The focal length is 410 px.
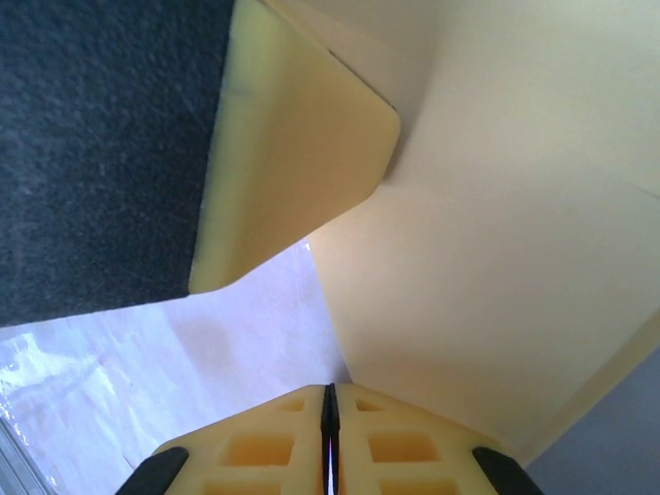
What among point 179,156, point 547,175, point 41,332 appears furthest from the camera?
point 41,332

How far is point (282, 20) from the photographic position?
0.037 meters

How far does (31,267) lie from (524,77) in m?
0.070

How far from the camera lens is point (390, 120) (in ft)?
0.212

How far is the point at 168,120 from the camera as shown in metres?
0.039

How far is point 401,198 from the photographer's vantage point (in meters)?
0.075

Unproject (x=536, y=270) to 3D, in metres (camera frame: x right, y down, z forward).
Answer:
(0.033, 0.003, 0.065)

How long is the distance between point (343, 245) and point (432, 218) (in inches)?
0.78

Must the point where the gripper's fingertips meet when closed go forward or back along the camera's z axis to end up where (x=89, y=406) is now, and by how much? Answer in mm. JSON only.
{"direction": "forward", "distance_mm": 76}

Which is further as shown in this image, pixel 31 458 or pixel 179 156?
pixel 31 458

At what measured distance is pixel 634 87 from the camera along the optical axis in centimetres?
5.4

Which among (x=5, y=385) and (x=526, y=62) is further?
(x=5, y=385)

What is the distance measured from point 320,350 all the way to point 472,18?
71 mm

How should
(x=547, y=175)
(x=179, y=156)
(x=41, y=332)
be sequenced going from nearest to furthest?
(x=179, y=156)
(x=547, y=175)
(x=41, y=332)

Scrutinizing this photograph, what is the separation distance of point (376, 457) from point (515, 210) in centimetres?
4.8

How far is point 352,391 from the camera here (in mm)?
84

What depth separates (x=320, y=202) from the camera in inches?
2.33

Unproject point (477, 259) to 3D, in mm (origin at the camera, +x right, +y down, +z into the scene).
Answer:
(25, 1, 70)

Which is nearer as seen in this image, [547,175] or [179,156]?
[179,156]

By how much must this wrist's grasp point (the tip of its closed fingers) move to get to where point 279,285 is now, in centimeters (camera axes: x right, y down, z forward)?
(-1.3, -2.7, 0.3)

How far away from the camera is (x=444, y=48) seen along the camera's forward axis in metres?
0.066

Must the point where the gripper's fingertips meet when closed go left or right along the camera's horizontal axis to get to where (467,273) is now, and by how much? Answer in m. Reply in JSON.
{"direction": "right", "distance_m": 0.024}

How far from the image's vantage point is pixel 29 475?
23.3cm

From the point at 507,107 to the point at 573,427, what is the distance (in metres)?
0.053

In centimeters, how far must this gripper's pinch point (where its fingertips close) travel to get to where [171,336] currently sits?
6.0

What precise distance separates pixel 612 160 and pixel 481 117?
0.020 m

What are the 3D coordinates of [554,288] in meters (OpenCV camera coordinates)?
(0.036, 0.006, 0.064)
